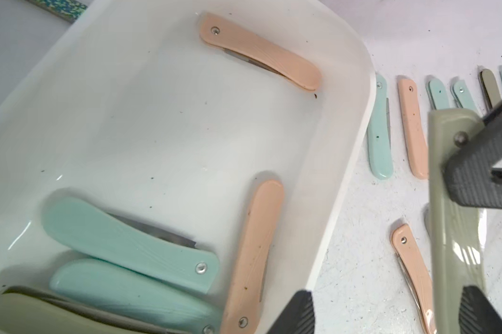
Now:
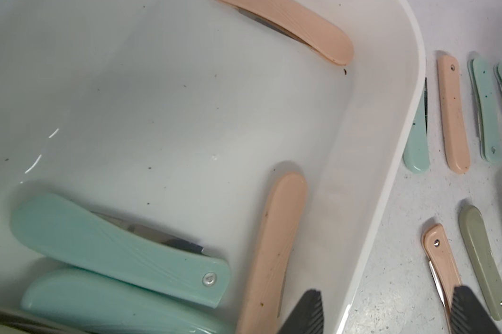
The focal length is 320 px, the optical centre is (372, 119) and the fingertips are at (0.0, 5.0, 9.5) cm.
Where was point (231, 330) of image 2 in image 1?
[219, 313]
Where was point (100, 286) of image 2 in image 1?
[112, 273]
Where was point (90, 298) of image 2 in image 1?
[104, 282]
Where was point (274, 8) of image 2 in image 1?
[254, 47]
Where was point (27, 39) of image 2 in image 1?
[64, 79]
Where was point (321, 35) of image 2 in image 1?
[294, 67]
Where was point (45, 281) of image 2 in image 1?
[68, 268]
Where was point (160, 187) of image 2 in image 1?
[159, 193]
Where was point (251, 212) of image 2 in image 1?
[235, 212]
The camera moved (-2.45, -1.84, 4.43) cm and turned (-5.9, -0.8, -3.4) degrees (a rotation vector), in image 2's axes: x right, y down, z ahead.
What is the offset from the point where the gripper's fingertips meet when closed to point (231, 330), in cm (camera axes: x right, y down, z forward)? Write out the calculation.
Match in image 1: (219, 313)
Lens distortion: small
Without the rotation = (219, 313) rotated by (5.9, 0.8, 3.4) degrees = (223, 261)
Parallax in y = 261 - 330 = -69 px
Pixels from centre = 261 - 119 = 142 px
Depth = (focal length * move down - pixels from centre * move ahead) / parallax = (320 * (-1.84) - 142 * 4.43) / (-69) = (-588.8 - 629.06) / (-69) = -1217.86 / (-69) = 17.7 cm
Right of the camera ~ -7.9 cm
Down from the camera ~ 11.0 cm
Offset = (right, down, depth) - fingertips = (-7.9, 11.0, 17.7) - (0.0, 5.0, 9.5) = (-7.9, 6.0, 8.2) cm
Between the fingers? no
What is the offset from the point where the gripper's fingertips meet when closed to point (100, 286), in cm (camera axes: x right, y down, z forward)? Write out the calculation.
Match in image 1: (112, 273)
Lens distortion: small
Without the rotation = (112, 273) rotated by (5.9, 0.8, 3.4) degrees = (122, 218)
Parallax in y = 218 - 286 = -68 px
Pixels from centre = 218 - 119 = 99 px
Depth = (focal length * move down - pixels from centre * move ahead) / parallax = (320 * (-1.84) - 99 * 4.43) / (-68) = (-588.8 - 438.57) / (-68) = -1027.37 / (-68) = 15.1 cm
Right of the camera ~ -12.9 cm
Down from the camera ~ 7.4 cm
Offset = (right, down, depth) - fingertips = (-12.9, 7.4, 15.1) - (0.0, 5.0, 9.5) = (-12.9, 2.4, 5.6) cm
Between the fingers? no
